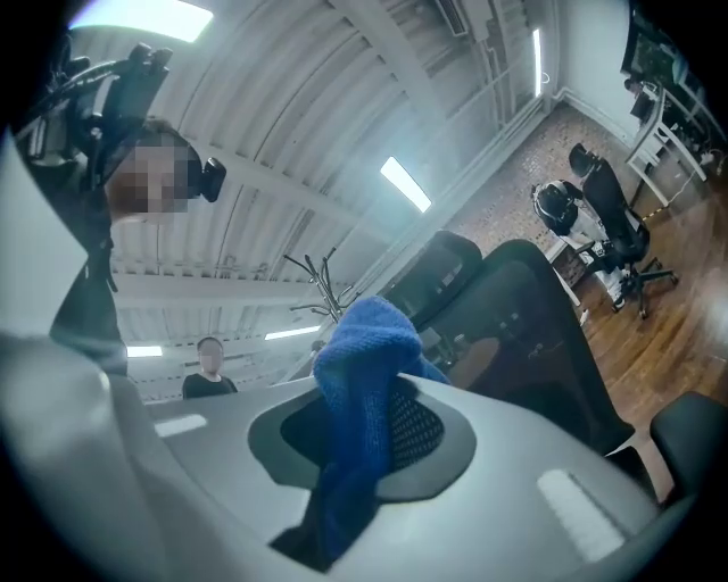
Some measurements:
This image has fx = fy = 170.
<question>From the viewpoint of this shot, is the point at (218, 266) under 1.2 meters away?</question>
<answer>No.</answer>
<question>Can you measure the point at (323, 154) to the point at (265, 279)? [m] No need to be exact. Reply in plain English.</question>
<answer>The distance from the point at (323, 154) to the point at (265, 279) is 1.9 meters.</answer>
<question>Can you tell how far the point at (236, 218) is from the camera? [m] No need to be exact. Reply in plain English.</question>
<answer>From the viewpoint of this photo, the point at (236, 218) is 1.5 meters away.</answer>
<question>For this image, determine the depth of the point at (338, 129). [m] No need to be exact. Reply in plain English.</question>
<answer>The depth of the point at (338, 129) is 1.3 meters.</answer>
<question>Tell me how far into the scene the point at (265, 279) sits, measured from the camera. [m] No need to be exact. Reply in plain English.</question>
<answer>The point at (265, 279) sits 2.4 meters from the camera.</answer>
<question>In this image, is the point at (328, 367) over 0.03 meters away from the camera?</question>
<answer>Yes.</answer>
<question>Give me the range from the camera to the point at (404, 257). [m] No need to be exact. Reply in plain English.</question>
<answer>The distance from the camera to the point at (404, 257) comes out to 3.0 meters.</answer>
